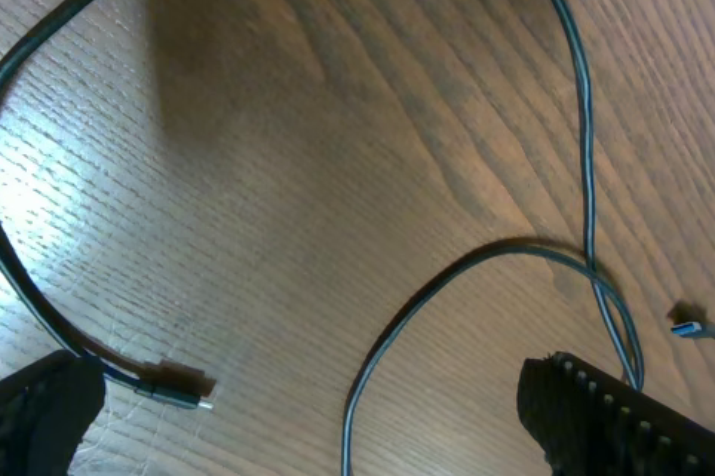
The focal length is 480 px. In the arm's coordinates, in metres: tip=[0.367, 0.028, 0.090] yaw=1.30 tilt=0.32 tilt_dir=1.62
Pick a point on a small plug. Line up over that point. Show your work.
Small plug: at (175, 396)
Going straight down, the gripper lands at: (234, 208)
Error right in the picture ≈ -0.030 m
Error up in the picture ≈ -0.084 m
Picture right, in the arm's axes = (cos(yaw), sin(yaw)) = (cos(1.30), sin(1.30)) = (0.267, 0.964)
Picture up, in the arm's axes = (-sin(yaw), cos(yaw)) = (-0.964, 0.267)
Move = error right × picture right + error up × picture up = -0.030 × (0.267, 0.964) + (-0.084) × (-0.964, 0.267) = (0.073, -0.051) m
Target = tip + move = (0.367, 0.028) + (0.073, -0.051) = (0.440, -0.023) m
Length of the move = √(0.073² + (-0.051)²) = 0.089 m
Lined up before moving (within 0.02 m)? 0.089 ≥ 0.02, so no
